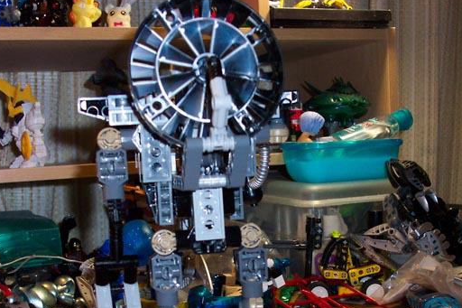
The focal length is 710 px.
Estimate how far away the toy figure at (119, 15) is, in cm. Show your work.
Endpoints: (106, 16), (130, 16)
Real size ~ 3.1 cm
Size in pixels = 130 - 106 = 24 px
Distance from the camera = focal length * real size / size in pixels = 710 * 3.1 / 24 = 91.7 cm
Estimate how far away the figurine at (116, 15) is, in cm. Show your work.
Endpoints: (106, 16), (130, 16)
Real size ~ 3.1 cm
Size in pixels = 130 - 106 = 24 px
Distance from the camera = focal length * real size / size in pixels = 710 * 3.1 / 24 = 91.7 cm
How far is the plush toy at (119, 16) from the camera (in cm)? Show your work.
Endpoints: (104, 11), (131, 11)
Real size ~ 3.3 cm
Size in pixels = 131 - 104 = 27 px
Distance from the camera = focal length * real size / size in pixels = 710 * 3.3 / 27 = 86.8 cm
